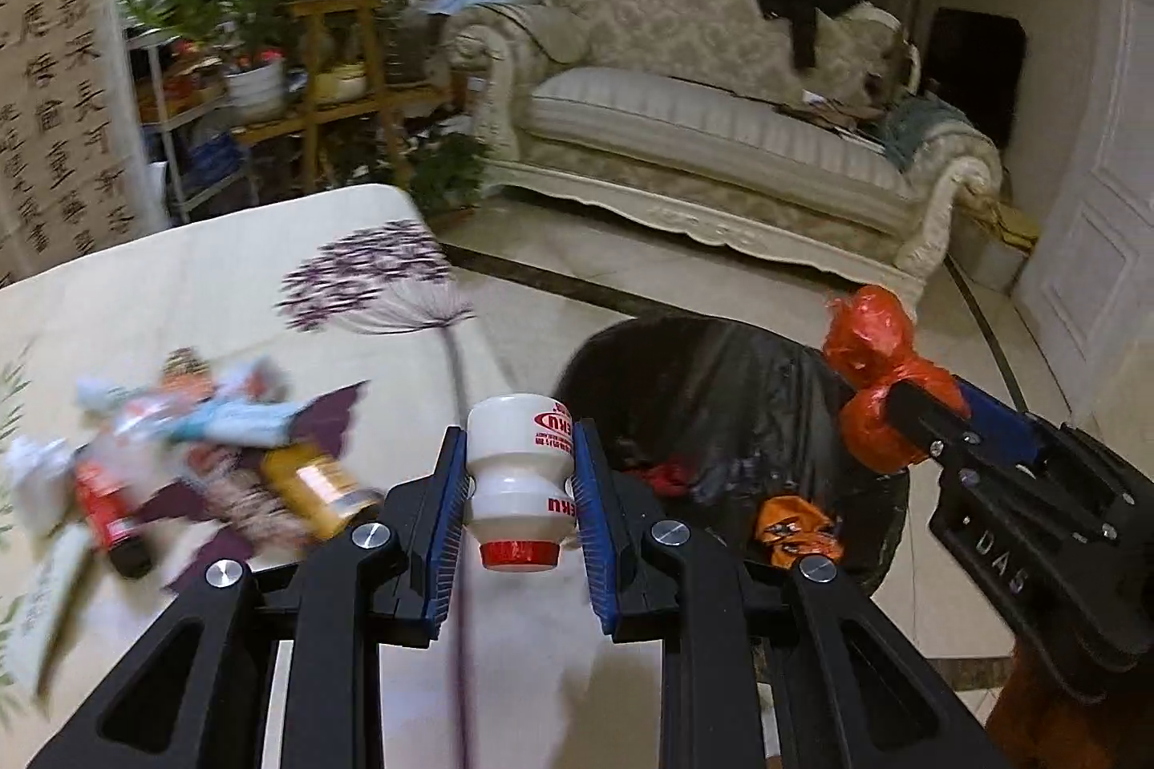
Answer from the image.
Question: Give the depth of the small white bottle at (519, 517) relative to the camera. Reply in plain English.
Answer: The small white bottle at (519, 517) sits about 9.9 centimeters away.

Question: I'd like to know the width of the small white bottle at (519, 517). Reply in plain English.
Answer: 2.0 centimeters wide.

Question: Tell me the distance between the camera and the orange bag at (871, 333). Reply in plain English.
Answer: It's roughly 16.5 centimeters from the lens.

